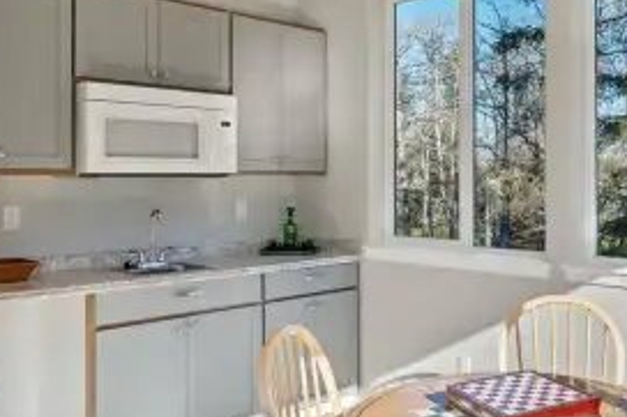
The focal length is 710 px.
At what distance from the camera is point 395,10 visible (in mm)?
4166

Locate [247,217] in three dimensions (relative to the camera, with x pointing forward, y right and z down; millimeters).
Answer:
(4503, -369, 50)

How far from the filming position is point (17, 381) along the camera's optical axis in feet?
12.1

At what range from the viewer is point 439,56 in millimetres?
3869

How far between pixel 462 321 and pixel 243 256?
4.49 ft

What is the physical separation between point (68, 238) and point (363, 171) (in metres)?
1.58

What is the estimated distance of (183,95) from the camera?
3771mm

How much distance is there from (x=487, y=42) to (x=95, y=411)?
249cm

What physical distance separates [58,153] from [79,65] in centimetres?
41

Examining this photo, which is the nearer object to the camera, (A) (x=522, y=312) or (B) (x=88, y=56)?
(A) (x=522, y=312)

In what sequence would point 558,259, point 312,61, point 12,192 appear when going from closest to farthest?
point 558,259 < point 12,192 < point 312,61

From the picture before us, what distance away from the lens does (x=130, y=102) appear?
11.8 ft

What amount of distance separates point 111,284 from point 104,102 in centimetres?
85

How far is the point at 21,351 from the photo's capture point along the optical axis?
370cm

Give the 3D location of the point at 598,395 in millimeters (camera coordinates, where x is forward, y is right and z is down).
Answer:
(1953, 816, 536)

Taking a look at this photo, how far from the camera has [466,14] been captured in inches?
145

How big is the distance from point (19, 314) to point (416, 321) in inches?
75.4

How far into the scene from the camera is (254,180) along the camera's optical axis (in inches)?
178

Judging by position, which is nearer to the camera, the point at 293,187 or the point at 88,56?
the point at 88,56

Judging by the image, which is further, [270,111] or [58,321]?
[270,111]

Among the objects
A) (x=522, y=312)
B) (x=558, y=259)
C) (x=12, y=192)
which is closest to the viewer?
(x=522, y=312)

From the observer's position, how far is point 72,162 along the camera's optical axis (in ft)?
11.6

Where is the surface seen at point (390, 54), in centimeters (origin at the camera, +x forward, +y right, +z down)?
(418, 47, -92)
